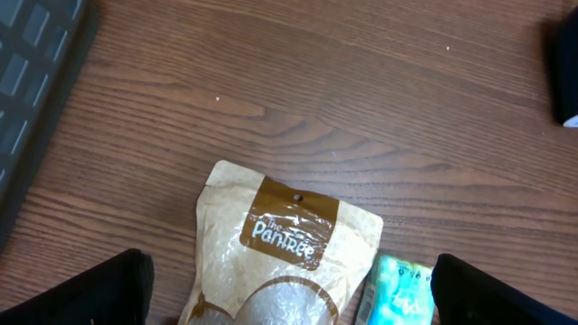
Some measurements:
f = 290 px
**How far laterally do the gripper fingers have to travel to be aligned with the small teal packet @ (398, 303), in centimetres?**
Something like 8.6 centimetres right.

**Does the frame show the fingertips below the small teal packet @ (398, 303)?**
No.

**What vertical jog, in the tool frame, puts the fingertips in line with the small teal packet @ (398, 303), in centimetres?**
Move the gripper 12.8 centimetres down.

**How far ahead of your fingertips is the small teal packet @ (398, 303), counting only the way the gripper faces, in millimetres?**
Around 87 millimetres forward.

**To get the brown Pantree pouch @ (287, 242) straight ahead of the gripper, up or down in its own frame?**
It's down.

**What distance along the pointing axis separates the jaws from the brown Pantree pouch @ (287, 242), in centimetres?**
Still 10.8 centimetres.

